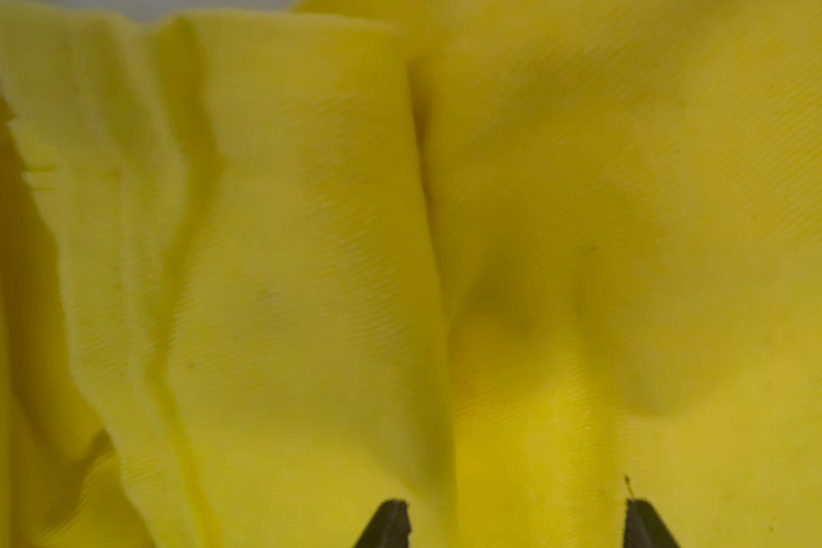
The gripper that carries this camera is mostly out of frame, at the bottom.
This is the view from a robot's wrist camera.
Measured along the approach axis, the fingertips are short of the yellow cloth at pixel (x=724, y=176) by 0.026m.
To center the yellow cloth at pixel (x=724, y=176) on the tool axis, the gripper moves 0.043m to the right and 0.051m up.
